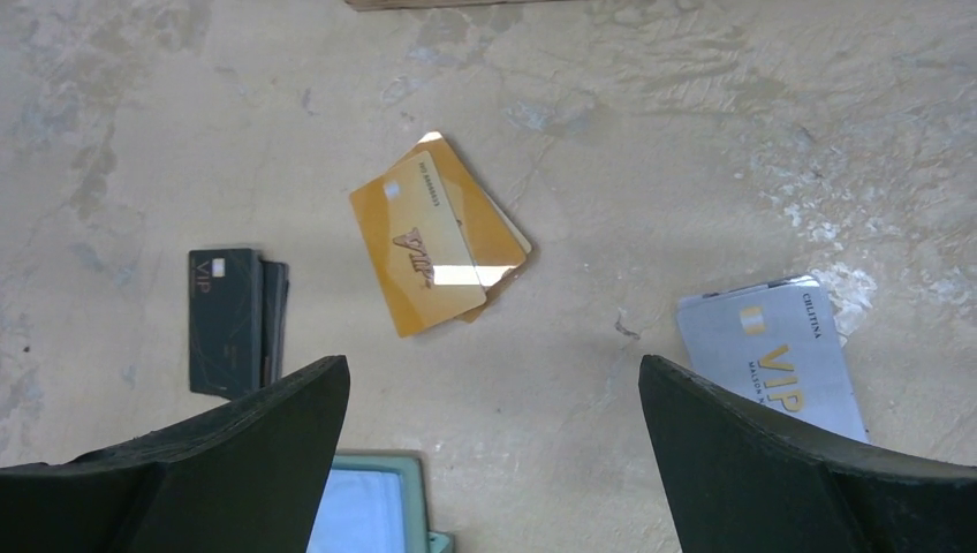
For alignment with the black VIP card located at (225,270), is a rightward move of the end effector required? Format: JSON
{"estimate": false}
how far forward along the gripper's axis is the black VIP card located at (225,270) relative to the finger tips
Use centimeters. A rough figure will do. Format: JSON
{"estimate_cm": 13}
